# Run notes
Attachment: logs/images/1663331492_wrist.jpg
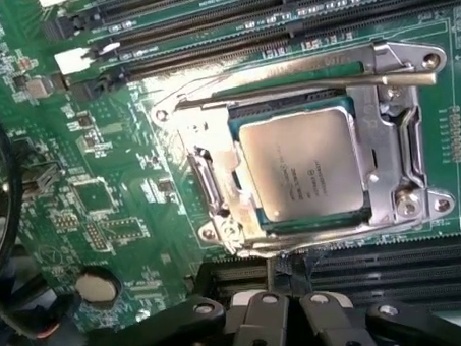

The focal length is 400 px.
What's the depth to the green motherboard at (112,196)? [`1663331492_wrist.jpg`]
17.6 cm
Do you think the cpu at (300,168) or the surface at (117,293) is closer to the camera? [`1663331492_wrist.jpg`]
The cpu at (300,168)
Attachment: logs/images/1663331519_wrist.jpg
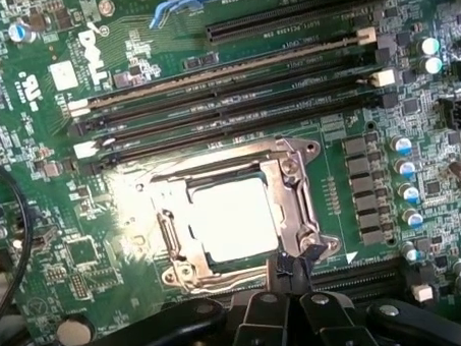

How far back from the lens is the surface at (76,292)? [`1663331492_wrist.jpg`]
21.4 cm
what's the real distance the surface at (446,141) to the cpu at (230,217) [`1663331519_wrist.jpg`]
11.9 cm
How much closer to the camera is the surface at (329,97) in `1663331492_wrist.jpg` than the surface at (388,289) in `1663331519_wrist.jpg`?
9.3 cm
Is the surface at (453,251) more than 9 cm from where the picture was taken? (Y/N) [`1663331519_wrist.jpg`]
Y
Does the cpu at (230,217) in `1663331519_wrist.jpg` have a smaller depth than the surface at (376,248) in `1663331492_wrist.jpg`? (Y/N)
N
